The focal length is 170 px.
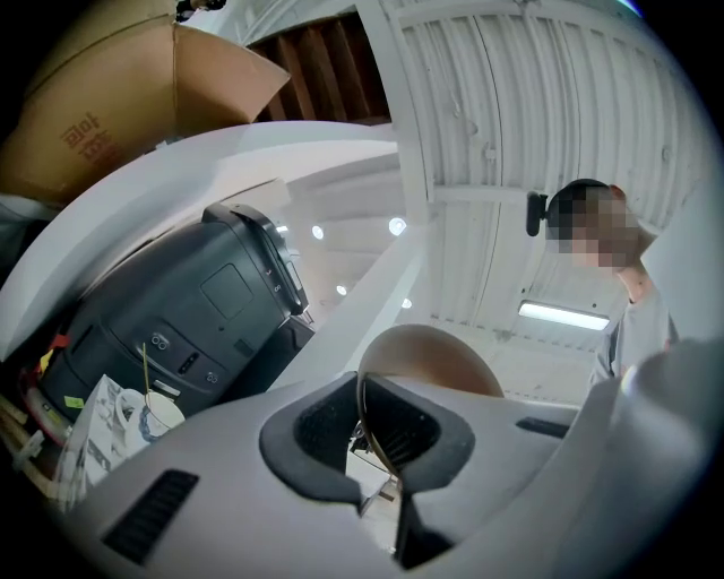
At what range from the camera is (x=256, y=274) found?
1.744ft

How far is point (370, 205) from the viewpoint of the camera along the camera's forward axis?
325.4 cm

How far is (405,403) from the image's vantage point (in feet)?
0.23

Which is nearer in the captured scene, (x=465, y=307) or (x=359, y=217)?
(x=465, y=307)

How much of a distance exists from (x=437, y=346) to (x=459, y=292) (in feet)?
7.54

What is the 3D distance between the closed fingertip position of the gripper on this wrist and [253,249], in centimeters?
56.4

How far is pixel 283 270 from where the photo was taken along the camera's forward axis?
591 mm

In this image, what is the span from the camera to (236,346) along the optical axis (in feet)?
1.73

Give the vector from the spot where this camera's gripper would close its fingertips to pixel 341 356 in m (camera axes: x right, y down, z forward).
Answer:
(-0.084, 0.217, 0.551)

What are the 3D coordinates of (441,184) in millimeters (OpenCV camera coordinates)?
(793, -1024, 1420)

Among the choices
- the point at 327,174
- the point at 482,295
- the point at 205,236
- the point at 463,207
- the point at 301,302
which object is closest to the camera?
the point at 205,236

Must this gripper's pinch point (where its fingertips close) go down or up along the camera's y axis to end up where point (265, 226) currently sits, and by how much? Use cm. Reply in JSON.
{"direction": "up", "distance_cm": 25.4}

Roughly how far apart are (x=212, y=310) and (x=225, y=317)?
5.4 centimetres

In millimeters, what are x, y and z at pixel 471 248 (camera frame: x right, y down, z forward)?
(1208, -455, 1647)

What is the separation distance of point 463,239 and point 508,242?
47.2cm

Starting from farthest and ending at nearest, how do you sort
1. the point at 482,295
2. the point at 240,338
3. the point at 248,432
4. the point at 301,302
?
1. the point at 482,295
2. the point at 301,302
3. the point at 240,338
4. the point at 248,432

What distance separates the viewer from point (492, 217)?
1333mm

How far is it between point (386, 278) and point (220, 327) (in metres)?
0.83

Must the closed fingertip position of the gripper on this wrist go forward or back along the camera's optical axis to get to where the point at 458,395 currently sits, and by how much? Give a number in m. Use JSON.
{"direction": "back", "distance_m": 0.042}

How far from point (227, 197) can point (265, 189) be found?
0.36 m

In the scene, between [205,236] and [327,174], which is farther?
[327,174]

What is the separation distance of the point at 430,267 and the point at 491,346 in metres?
1.71

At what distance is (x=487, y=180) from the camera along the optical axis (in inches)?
45.78

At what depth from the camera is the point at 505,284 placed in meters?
1.65

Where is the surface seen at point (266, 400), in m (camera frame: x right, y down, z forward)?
(-0.044, 0.052, 0.066)

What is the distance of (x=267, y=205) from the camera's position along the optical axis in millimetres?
1398

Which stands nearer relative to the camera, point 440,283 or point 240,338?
point 240,338
